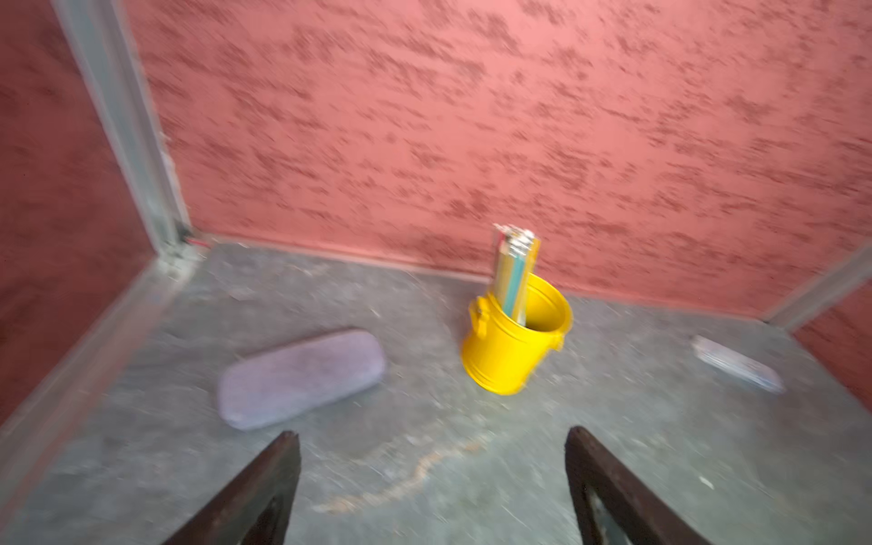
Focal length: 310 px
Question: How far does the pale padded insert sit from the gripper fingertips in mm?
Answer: Approximately 252 millimetres.

